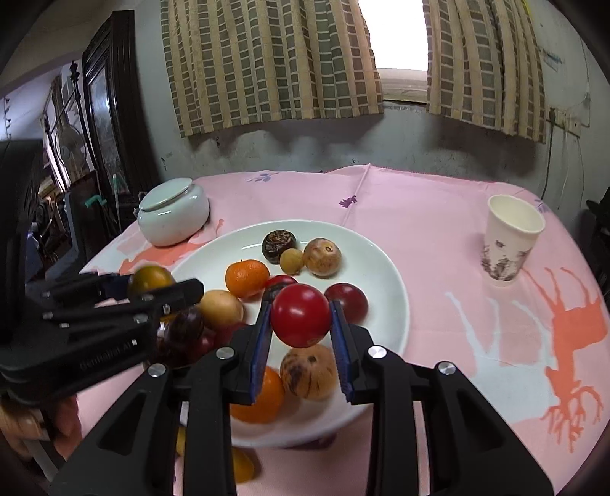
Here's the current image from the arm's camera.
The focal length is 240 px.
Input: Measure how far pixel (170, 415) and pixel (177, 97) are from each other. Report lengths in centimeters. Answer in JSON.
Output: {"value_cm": 122.2}
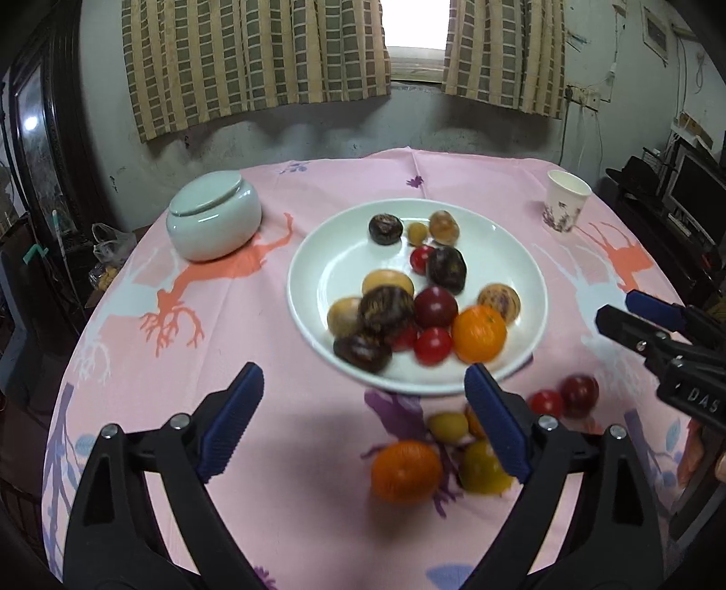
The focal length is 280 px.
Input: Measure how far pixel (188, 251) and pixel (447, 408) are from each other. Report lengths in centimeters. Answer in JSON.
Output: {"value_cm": 34.1}
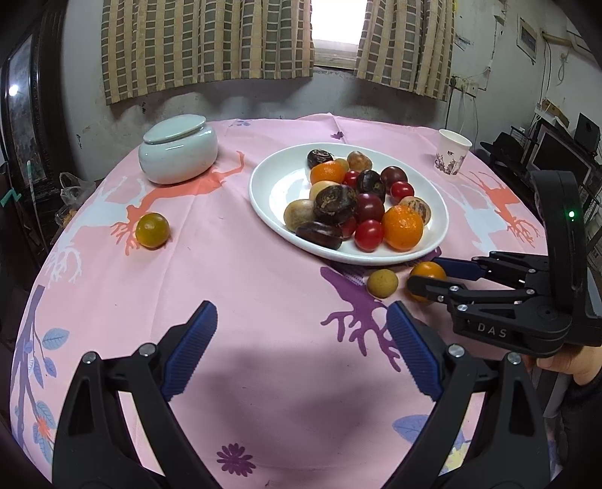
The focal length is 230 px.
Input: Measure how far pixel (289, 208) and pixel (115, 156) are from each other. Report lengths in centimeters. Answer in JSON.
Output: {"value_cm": 119.4}
